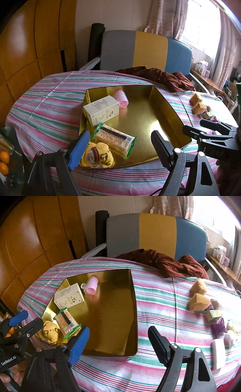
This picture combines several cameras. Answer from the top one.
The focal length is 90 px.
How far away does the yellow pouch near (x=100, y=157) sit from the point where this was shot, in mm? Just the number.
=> 152
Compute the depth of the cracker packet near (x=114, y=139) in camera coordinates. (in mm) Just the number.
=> 211
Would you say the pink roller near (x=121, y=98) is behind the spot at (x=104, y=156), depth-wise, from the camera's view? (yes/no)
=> yes
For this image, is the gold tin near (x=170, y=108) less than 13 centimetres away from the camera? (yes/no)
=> no
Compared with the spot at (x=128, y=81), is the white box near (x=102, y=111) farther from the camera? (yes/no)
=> no
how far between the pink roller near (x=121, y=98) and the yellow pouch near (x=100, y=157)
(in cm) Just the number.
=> 21.4
